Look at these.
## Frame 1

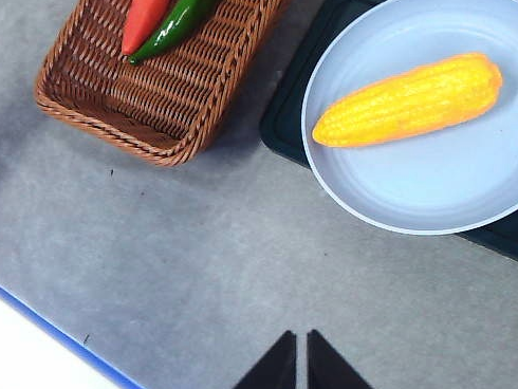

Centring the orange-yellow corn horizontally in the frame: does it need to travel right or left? left
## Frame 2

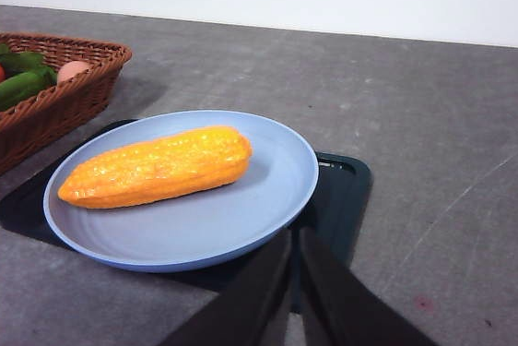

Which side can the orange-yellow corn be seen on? left
